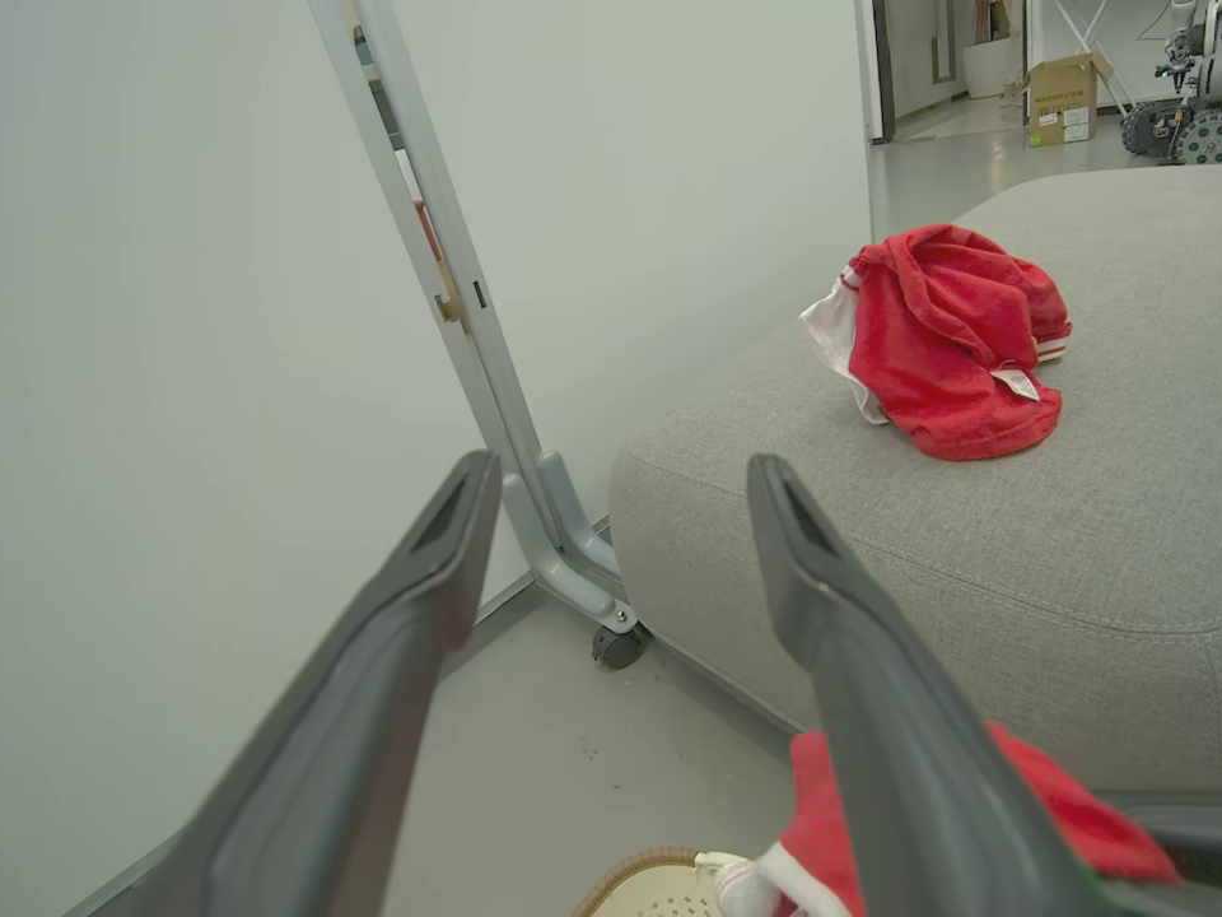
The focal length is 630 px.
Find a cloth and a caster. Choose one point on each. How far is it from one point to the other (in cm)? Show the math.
Cloth: pixel (936, 326), depth ≈ 43.2 cm
Caster: pixel (619, 647), depth ≈ 81.8 cm
Offset in the image plane ≈ 41.1 cm
Depth offset = 81.8 - 43.2 = 38.6 cm
Distance = sqrt(offset in the image plane^2 + depth offset^2) = sqrt(41.1^2 + 38.6^2) = 56.4 cm
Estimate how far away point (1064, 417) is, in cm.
46.3
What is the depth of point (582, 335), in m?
0.917
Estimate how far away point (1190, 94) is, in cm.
196.7
